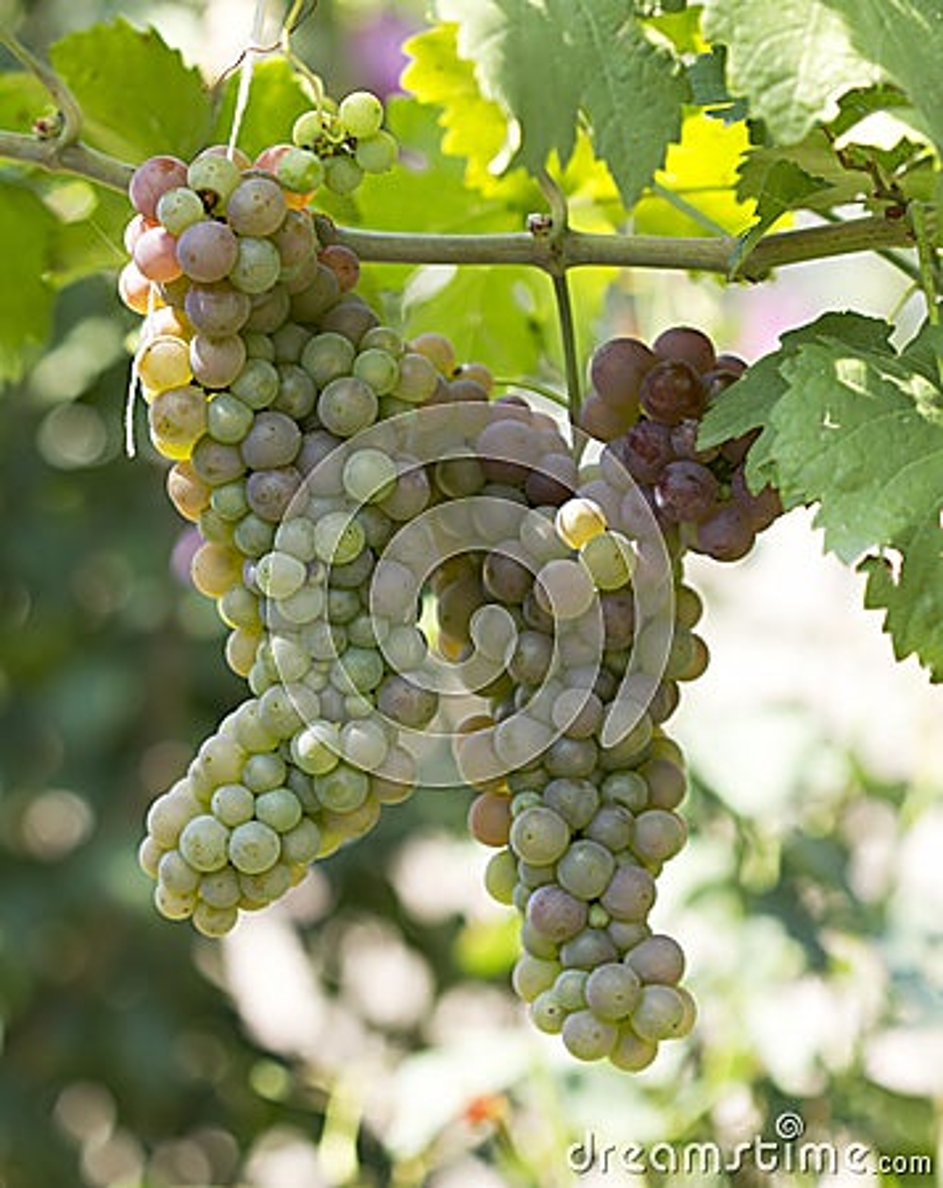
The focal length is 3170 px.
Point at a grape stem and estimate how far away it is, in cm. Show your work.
Location: (561, 283)
Edge pixels: (545, 170), (574, 423)
Size in the image = √((574 − 545)² + (423 − 170)²) = 255 px
Actual size ≈ 5.9 cm
Depth = focal length × actual size ÷ size in the image = 3170 × 5.9 ÷ 255 = 73.3 cm
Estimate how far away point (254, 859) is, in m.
0.66
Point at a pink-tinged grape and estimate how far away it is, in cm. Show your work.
Location: (622, 373)
Edge pixels: (616, 407), (624, 339)
Size in the image = √((624 − 616)² + (407 − 339)²) = 68 px
Actual size ≈ 1.6 cm
Depth = focal length × actual size ÷ size in the image = 3170 × 1.6 ÷ 68 = 74.6 cm
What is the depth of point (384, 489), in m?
0.68
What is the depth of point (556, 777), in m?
0.69
